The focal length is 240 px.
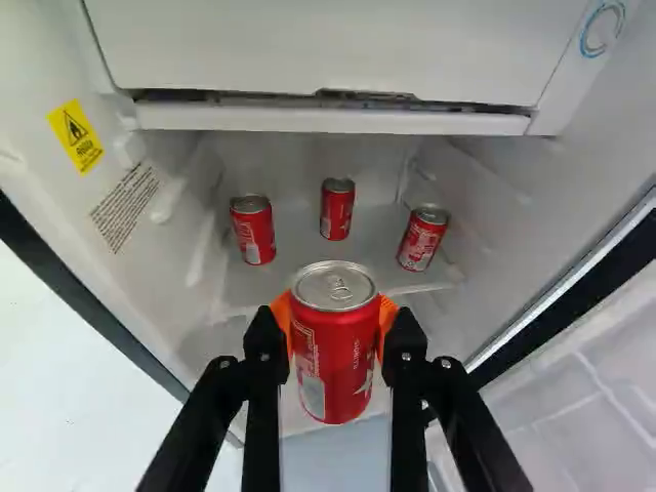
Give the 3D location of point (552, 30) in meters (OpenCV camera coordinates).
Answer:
(0.162, -0.172, 0.176)

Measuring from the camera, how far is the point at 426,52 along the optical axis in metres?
0.171

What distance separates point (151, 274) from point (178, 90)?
0.139 metres

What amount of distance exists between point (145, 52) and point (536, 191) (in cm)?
37.0

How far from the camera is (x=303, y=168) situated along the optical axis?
1.596 feet

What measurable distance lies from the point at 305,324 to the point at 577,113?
0.320m

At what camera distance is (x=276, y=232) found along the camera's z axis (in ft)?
1.541

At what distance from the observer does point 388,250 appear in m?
0.452

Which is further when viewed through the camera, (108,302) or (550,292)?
(550,292)

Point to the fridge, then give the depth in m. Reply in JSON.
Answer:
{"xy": [328, 46], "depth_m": 0.156}

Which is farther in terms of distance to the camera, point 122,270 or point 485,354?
point 485,354

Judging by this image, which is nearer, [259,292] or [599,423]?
[599,423]

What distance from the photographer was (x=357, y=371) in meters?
0.148

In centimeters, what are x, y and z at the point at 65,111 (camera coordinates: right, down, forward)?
(-14.3, -7.6, 12.1)

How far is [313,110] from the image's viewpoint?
0.190m

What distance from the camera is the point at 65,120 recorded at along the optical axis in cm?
12.2

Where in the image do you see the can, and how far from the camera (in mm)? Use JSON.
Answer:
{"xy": [336, 360], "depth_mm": 142}

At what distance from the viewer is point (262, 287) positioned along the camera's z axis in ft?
1.223

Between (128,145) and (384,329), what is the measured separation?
220 millimetres
